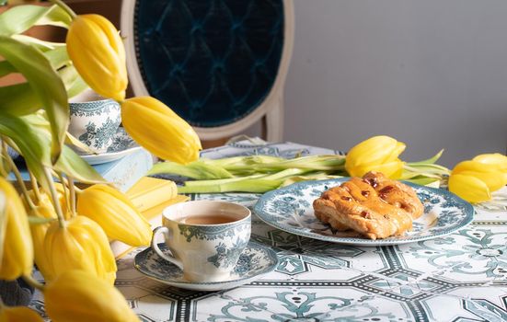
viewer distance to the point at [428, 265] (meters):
1.24
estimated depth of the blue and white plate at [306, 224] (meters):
1.36
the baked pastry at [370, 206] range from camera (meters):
1.30
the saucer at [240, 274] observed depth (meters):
1.18
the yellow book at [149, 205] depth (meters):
1.35
